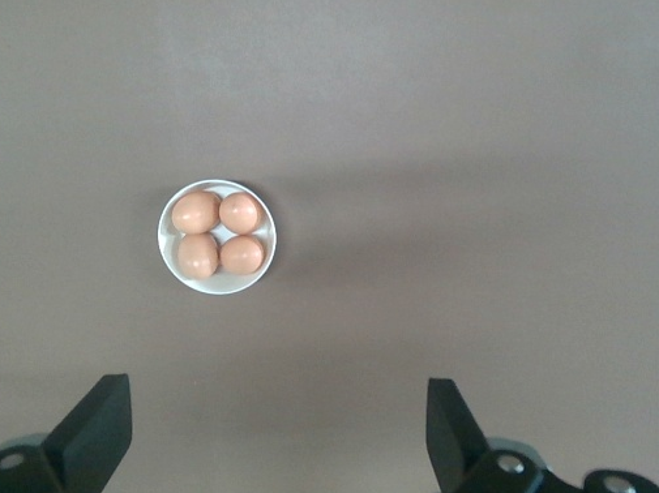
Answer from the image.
Operator: What lateral offset separates the bowl at (217, 238) from the gripper's fingertips? A rough figure will do.
Robot: Left: 9cm
Operator: How far ahead of the fingertips, along the approach axis, is the bowl at (217, 238)? A rough figure will do.
Robot: 37cm
